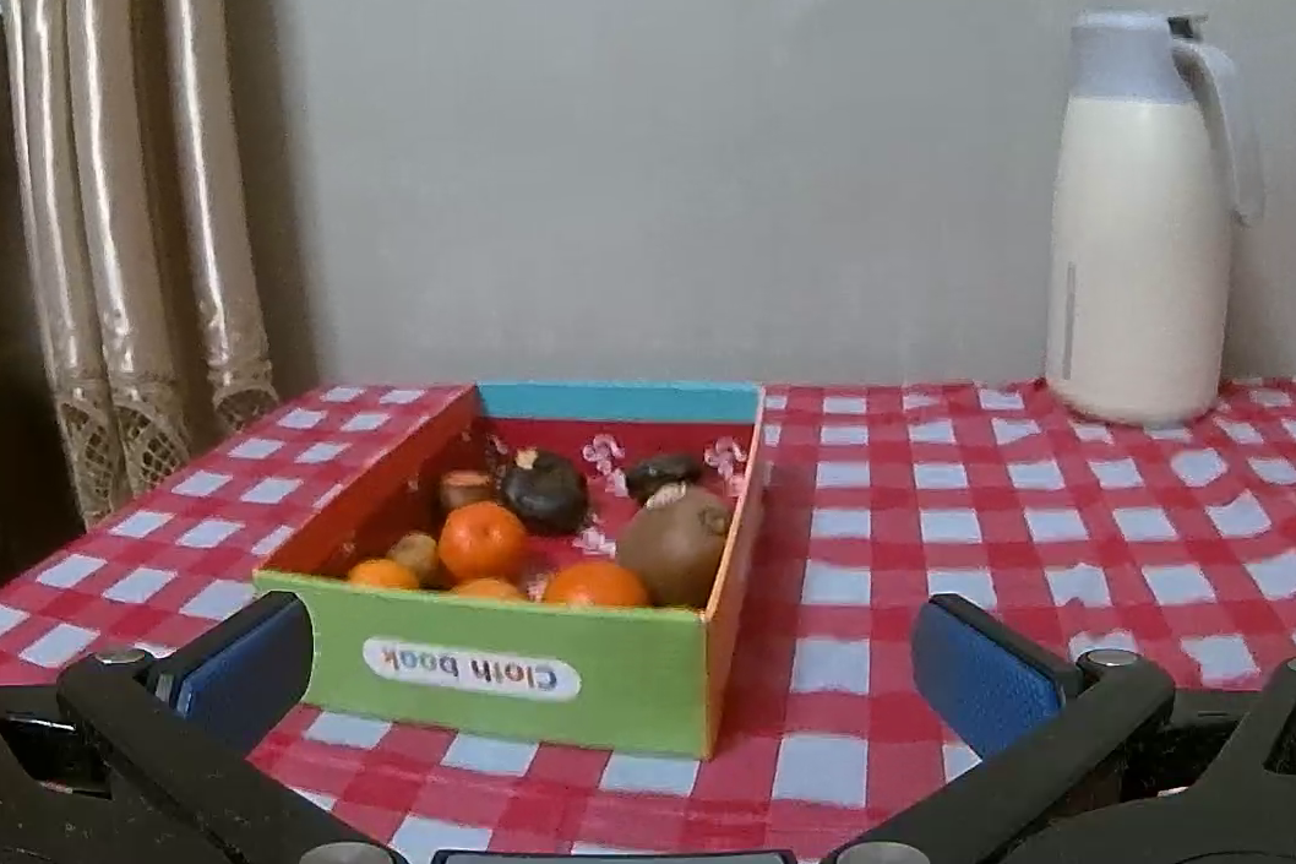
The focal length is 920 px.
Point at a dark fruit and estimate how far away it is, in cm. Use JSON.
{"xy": [543, 488], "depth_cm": 45.9}
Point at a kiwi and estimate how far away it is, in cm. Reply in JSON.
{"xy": [673, 543], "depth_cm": 35.4}
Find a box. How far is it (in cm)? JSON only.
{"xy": [516, 670], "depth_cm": 29.2}
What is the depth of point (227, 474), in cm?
56.9
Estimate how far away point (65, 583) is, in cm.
42.2
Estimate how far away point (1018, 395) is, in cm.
59.9
